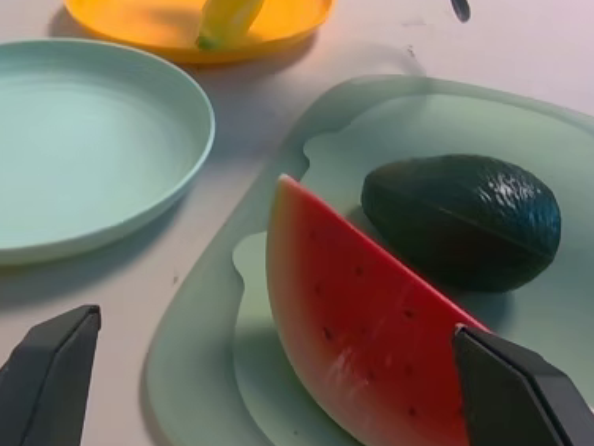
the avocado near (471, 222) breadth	75 millimeters
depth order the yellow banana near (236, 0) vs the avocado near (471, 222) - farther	the yellow banana
